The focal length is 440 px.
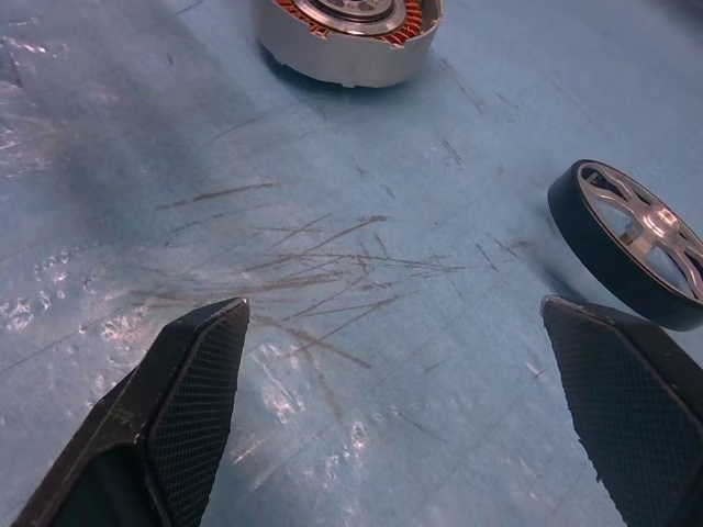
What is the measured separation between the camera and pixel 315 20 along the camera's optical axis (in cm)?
19.8

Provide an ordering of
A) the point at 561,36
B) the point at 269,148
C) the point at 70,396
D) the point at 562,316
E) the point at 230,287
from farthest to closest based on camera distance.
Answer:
the point at 561,36, the point at 269,148, the point at 230,287, the point at 70,396, the point at 562,316

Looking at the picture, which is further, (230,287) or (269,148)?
(269,148)

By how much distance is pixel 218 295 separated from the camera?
0.504ft

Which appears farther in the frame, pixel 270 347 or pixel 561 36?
pixel 561 36

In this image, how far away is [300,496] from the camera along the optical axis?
0.13m

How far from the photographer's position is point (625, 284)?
164 millimetres

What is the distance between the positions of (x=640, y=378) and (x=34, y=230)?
17.9 centimetres

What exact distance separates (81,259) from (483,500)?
158 millimetres

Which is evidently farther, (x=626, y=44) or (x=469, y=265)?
(x=626, y=44)

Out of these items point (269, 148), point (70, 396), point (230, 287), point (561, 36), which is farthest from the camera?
point (561, 36)

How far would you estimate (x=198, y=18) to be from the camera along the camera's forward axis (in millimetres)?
225

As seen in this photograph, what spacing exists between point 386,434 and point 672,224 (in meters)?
0.15

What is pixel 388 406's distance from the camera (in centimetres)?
14.8

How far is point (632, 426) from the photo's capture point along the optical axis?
0.07 metres

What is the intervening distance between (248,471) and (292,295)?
2.37 inches

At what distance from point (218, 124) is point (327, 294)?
0.09 m

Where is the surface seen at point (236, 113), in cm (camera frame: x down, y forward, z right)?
(-6.9, 19.8, -5.1)

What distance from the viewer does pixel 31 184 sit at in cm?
15.8

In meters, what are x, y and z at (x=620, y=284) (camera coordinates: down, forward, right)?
(0.008, 0.165, 0.105)

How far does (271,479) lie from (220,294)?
6.3cm

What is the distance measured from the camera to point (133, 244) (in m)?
0.16

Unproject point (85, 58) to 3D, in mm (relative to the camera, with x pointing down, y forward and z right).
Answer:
(-93, 194, -119)
